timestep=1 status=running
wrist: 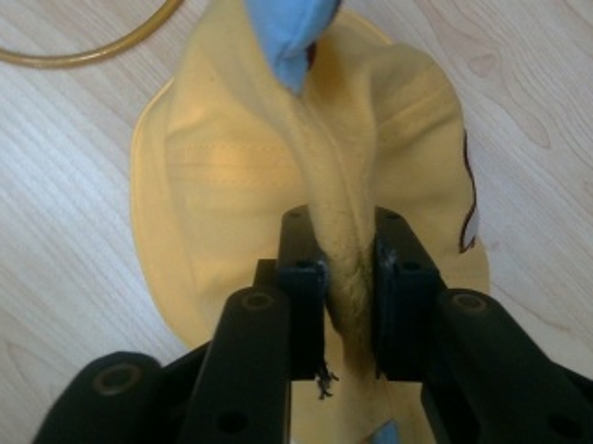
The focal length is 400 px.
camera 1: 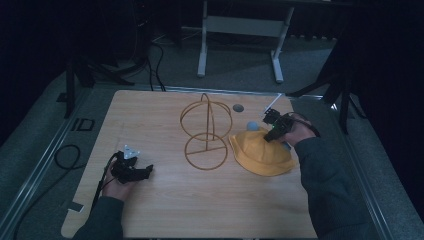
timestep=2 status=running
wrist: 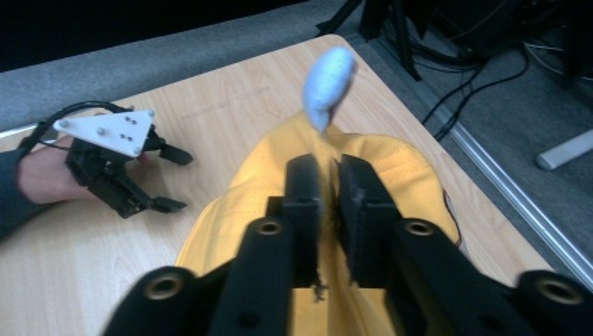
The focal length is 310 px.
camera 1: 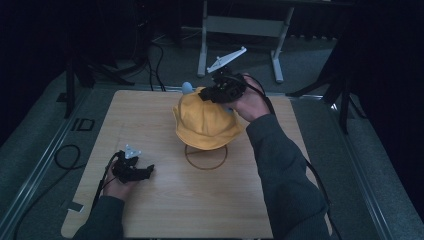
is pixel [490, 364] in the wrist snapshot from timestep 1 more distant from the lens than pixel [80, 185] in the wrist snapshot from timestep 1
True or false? False.
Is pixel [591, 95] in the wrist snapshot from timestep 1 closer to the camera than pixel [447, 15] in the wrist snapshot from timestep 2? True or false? True.
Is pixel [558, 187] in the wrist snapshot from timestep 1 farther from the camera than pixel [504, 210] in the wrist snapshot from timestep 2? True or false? False.
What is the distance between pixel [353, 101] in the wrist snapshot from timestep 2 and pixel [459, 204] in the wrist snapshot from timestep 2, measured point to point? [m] 0.227 m.
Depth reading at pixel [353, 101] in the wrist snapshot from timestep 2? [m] 0.509 m.
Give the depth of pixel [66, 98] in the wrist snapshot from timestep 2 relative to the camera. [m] 1.171 m.
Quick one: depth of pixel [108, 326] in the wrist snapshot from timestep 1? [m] 0.211 m.
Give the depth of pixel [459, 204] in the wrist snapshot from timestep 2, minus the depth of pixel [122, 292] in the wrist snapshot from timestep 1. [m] 0.212 m.
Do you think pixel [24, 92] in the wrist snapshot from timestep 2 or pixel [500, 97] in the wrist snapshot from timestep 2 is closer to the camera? Pixel [24, 92] in the wrist snapshot from timestep 2.
